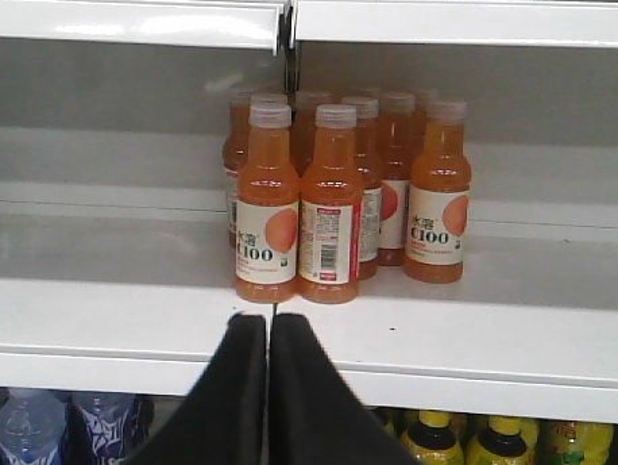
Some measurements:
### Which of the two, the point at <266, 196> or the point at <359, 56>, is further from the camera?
the point at <359, 56>

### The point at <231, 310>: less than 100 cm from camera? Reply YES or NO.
YES

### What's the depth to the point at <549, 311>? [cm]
69.2 cm

